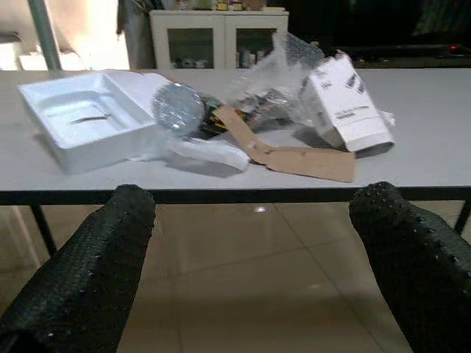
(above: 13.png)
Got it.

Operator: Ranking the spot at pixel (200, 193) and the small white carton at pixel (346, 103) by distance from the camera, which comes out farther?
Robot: The small white carton at pixel (346, 103).
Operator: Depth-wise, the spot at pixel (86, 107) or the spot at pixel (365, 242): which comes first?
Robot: The spot at pixel (365, 242).
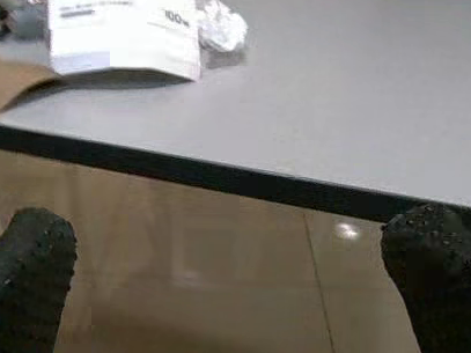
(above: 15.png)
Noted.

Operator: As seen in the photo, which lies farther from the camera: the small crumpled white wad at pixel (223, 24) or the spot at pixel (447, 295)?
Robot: The small crumpled white wad at pixel (223, 24).
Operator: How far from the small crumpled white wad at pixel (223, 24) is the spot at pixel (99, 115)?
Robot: 12.1 centimetres.
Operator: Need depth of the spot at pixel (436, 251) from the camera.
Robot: 8.6 centimetres.
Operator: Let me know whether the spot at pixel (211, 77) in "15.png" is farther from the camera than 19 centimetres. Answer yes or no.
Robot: Yes.
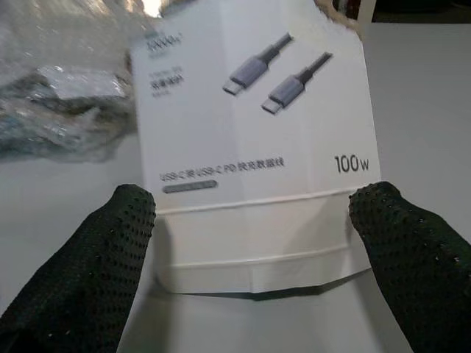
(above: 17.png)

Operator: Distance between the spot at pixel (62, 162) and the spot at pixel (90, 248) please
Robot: 13.9 centimetres.
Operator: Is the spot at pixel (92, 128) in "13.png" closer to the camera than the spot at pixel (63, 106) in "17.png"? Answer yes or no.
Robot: No.
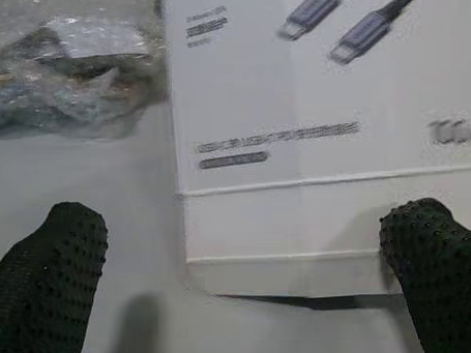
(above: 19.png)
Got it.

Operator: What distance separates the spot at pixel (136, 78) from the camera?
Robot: 22.2 centimetres.
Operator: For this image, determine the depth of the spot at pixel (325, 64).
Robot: 11.3 centimetres.
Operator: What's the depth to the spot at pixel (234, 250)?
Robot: 12.1 centimetres.
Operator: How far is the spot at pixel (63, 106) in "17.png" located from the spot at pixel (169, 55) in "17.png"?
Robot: 10.6 centimetres.
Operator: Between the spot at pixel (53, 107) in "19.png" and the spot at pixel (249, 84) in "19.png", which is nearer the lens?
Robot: The spot at pixel (249, 84) in "19.png".
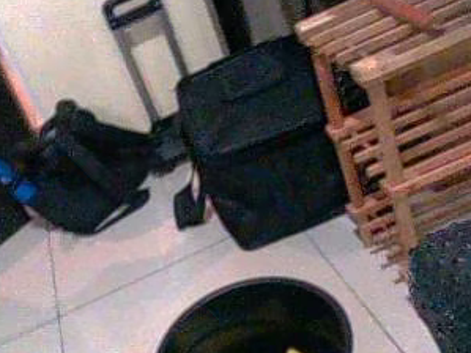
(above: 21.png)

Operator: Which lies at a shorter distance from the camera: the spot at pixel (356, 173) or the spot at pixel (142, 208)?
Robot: The spot at pixel (356, 173).
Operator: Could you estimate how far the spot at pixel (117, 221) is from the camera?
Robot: 150.8 centimetres.
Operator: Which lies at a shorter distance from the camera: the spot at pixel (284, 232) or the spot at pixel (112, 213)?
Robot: The spot at pixel (284, 232).
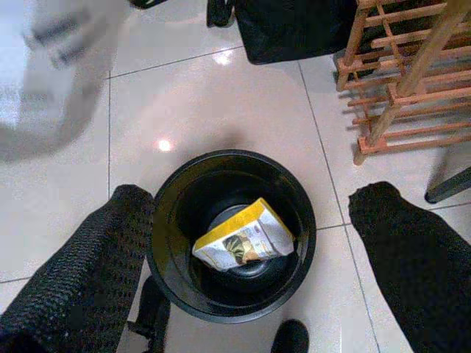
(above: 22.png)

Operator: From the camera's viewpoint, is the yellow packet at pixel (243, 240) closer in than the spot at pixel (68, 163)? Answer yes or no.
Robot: Yes.
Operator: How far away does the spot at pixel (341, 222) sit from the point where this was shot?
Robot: 61.0 centimetres.
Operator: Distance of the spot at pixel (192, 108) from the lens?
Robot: 75.0 centimetres.
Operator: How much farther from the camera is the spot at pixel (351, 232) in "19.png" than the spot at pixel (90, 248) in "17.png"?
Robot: 4.9 centimetres.
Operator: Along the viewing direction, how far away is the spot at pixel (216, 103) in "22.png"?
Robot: 74.4 centimetres.
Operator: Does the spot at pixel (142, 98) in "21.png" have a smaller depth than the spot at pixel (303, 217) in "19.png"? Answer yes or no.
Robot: No.
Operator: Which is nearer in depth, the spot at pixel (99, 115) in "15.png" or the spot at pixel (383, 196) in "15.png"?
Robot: The spot at pixel (383, 196) in "15.png".
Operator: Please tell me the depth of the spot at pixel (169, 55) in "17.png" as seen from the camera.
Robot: 11.4 centimetres.
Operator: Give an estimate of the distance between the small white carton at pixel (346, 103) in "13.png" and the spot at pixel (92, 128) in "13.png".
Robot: 28.4 centimetres.
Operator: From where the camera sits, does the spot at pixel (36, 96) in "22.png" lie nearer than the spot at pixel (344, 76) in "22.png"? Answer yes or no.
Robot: Yes.
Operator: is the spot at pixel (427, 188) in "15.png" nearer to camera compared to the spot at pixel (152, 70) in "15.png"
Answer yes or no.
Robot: Yes.
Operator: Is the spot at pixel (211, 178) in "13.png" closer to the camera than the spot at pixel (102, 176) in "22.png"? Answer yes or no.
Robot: Yes.
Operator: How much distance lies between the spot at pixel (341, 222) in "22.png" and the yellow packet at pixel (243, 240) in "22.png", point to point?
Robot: 22.8 centimetres.
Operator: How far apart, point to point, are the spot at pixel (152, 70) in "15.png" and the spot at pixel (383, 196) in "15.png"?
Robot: 17.6 centimetres.
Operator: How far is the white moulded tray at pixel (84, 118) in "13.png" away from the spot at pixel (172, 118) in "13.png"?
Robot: 11.6 centimetres.
